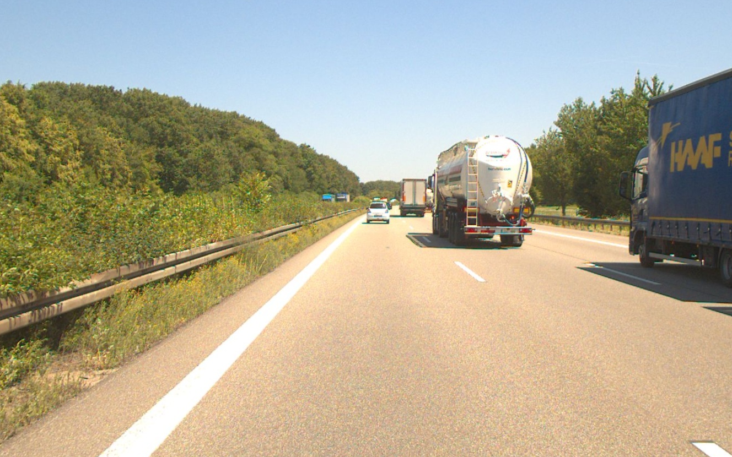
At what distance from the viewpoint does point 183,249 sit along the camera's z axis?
13.8 metres

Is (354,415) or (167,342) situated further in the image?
(167,342)

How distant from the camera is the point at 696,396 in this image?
7.19 m

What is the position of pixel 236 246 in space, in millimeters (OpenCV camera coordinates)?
(-2750, 357, 19048)

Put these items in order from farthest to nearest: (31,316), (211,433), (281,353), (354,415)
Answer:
1. (281,353)
2. (31,316)
3. (354,415)
4. (211,433)

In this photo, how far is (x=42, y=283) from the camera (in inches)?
309

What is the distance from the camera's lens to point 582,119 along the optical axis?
77.6 m

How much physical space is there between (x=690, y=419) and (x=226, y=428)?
3.25 m

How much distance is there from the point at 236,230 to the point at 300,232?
12.1m

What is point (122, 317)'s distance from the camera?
9.54 metres

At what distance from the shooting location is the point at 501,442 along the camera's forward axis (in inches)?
225

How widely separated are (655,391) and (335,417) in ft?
8.92

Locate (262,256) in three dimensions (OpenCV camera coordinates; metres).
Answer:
(-2.26, 0.58, 19.45)

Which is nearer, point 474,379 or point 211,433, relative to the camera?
point 211,433

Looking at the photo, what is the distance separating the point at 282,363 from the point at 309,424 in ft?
7.81

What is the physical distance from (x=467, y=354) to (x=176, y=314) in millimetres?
3965

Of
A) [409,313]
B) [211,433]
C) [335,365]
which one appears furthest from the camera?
[409,313]

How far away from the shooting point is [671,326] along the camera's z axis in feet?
36.8

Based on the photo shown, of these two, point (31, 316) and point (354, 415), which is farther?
point (31, 316)

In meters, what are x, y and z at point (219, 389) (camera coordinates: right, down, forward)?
(-1.19, 1.25, 7.35)

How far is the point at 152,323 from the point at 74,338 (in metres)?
1.61

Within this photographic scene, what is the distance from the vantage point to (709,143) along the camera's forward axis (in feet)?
57.8

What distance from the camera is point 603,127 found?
73450mm
